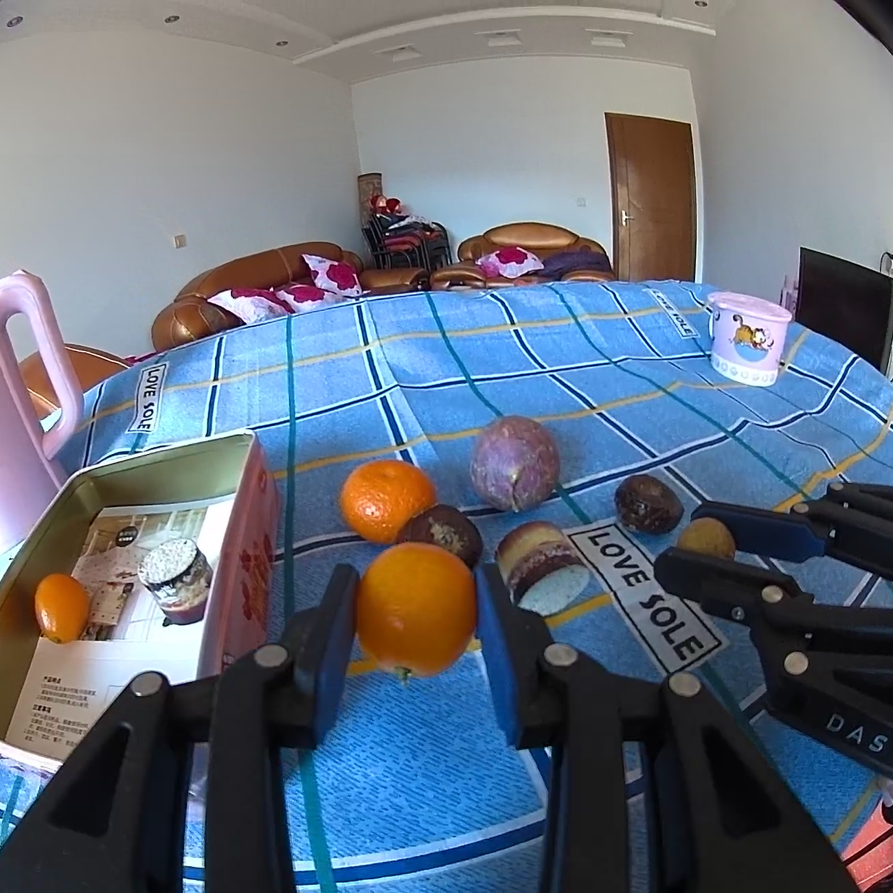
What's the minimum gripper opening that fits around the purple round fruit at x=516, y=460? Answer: 45 millimeters
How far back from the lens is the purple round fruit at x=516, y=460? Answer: 195 millimeters
